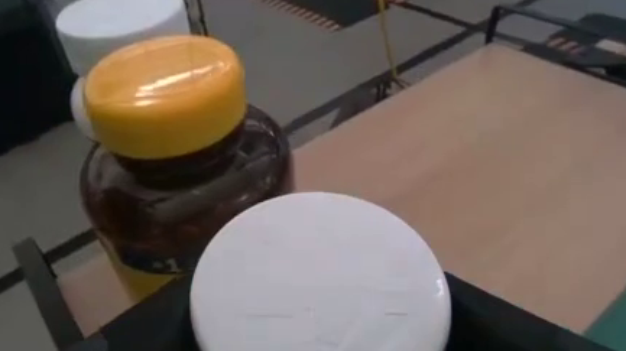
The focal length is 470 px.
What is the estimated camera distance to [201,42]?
14.9 cm

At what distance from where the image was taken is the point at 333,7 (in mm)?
2949

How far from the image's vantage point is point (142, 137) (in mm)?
127

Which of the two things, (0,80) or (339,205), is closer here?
(339,205)

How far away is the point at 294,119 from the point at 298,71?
0.421 meters

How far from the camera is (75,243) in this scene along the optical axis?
5.198 feet

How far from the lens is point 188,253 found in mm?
142

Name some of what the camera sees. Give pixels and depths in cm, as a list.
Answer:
- white-capped bottle (320, 311): 8.1 cm

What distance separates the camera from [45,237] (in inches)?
63.35

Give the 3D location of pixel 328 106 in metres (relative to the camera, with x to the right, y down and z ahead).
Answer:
(0.064, -0.305, 2.130)

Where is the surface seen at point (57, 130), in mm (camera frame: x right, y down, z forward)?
(-1212, -214, 2130)

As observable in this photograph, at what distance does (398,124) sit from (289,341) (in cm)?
27.6

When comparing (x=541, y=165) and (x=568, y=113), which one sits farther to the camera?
(x=568, y=113)

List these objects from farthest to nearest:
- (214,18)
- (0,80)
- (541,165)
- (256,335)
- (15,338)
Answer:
(214,18), (0,80), (15,338), (541,165), (256,335)

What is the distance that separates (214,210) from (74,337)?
0.372 feet

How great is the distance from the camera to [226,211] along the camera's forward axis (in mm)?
143

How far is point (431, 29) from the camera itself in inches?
105.44

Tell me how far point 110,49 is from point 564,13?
3035mm
